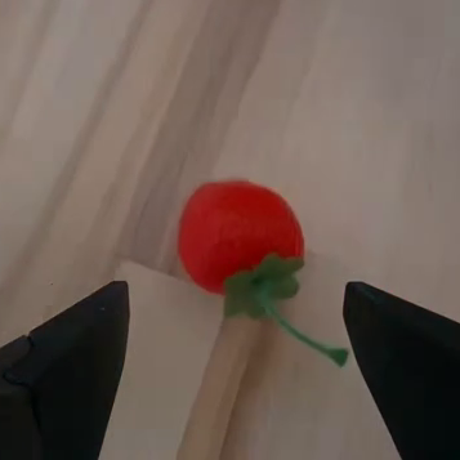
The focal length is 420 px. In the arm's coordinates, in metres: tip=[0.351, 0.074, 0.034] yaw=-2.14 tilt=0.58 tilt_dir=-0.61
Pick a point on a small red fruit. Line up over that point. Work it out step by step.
Small red fruit: pixel (239, 222)
Going straight down, the gripper lands at: (230, 309)
Offset right in the picture ≈ 0.001 m
Offset up in the picture ≈ 0.024 m
Picture right, in the arm's axes = (cos(yaw), sin(yaw)) = (cos(-2.14), sin(-2.14)) = (-0.539, -0.842)
Picture up, in the arm's axes = (-sin(yaw), cos(yaw)) = (0.842, -0.539)
Move = offset right × picture right + offset up × picture up = 0.001 × (-0.539, -0.842) + 0.024 × (0.842, -0.539) = (0.020, -0.014) m
Target = tip + move = (0.351, 0.074) + (0.020, -0.014) = (0.371, 0.060) m
Distance to move = √(0.020² + (-0.014)²) = 0.024 m
Lined up before moving (within 0.02 m)? 0.024 ≥ 0.02, so no
